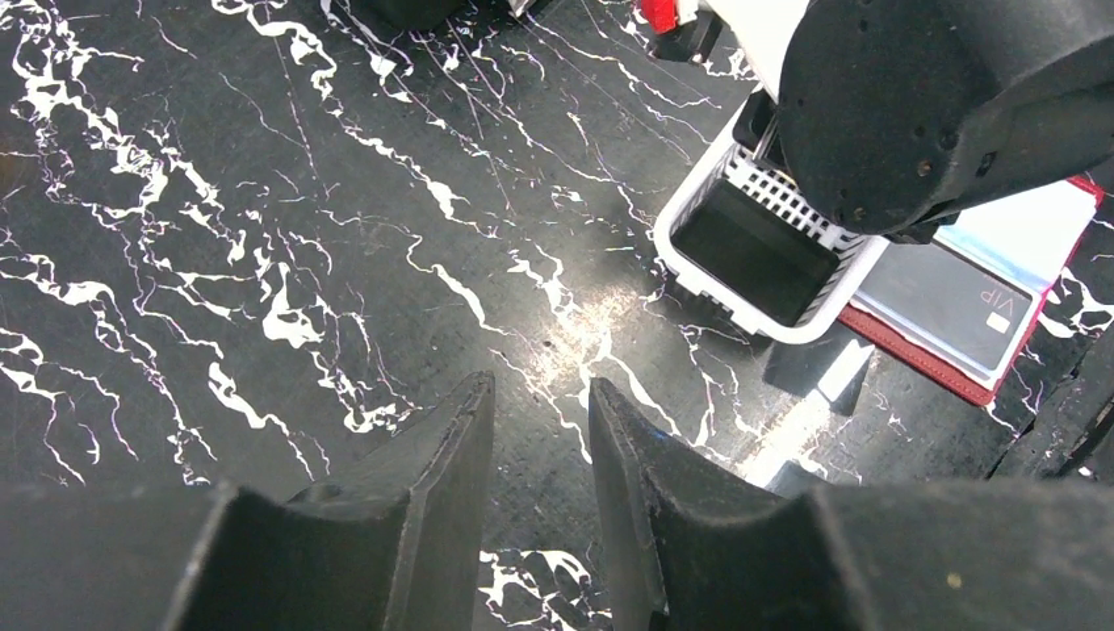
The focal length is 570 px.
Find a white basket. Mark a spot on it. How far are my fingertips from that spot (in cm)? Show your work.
Where the fingertips would meet: at (537, 388), depth ~ 14.9 cm
White basket: at (729, 164), depth ~ 34.5 cm
Forward = object depth - fingertip depth = 34.5 - 14.9 = 19.6 cm
Right of the fingertips ~ 11.4 cm
Down from the fingertips ~ -11.3 cm
Distance = sqrt(forward**2 + right**2 + down**2) = sqrt(19.6**2 + 11.4**2 + (-11.3)**2) = 25.3 cm
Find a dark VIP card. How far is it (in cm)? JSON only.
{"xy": [964, 308], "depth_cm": 32.3}
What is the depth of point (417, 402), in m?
0.34
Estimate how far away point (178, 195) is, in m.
0.38
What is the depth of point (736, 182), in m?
0.34
